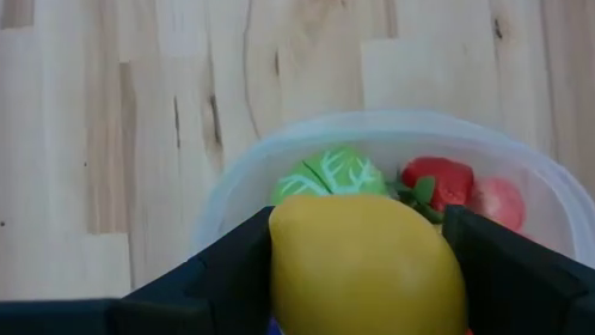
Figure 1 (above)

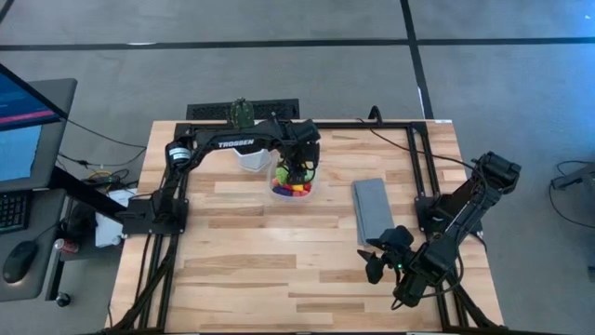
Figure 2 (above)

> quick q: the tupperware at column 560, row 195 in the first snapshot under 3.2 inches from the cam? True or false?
false
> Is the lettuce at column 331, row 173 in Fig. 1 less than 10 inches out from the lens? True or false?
true
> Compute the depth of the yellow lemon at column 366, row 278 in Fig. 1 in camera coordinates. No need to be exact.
about 3 inches
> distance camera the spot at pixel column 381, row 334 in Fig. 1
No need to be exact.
about 3 inches
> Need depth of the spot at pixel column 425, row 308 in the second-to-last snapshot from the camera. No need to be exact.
about 3 inches
